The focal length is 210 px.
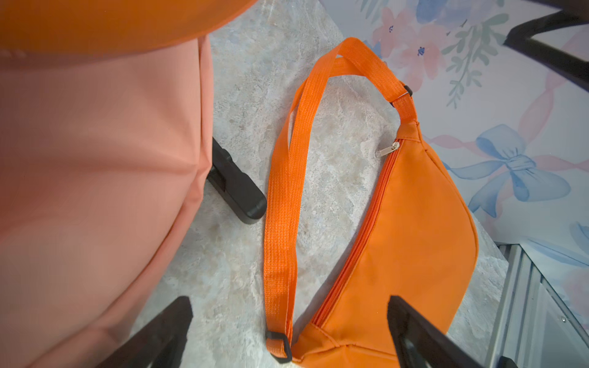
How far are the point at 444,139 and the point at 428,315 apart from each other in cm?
31.4

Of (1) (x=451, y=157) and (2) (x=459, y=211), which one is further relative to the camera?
(1) (x=451, y=157)

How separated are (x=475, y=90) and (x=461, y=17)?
4.08 inches

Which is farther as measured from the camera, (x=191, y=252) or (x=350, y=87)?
(x=350, y=87)

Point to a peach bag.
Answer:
(95, 159)

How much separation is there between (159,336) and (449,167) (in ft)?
1.68

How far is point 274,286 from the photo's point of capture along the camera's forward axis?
198 mm

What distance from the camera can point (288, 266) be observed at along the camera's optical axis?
206mm

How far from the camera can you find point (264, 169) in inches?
9.18

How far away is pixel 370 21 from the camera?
15.70 inches

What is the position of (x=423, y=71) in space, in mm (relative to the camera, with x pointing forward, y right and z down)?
(376, 244, -199)

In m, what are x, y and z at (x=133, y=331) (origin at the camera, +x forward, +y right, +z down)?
(0.159, -0.121, 0.104)

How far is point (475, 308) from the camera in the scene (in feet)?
1.00

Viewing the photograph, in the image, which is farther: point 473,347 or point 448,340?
point 473,347

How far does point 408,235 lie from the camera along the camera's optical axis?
27.1cm

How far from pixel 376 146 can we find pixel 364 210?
0.10m

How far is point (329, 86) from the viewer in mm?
311

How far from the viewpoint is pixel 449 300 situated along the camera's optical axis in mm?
256
